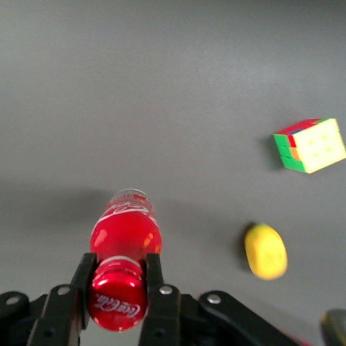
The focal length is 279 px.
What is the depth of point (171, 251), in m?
0.426
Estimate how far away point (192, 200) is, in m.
0.415
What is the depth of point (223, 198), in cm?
41.5
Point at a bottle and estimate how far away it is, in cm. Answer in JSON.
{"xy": [123, 238], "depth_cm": 16.5}
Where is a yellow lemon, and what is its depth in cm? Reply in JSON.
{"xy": [265, 251], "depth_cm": 38.4}
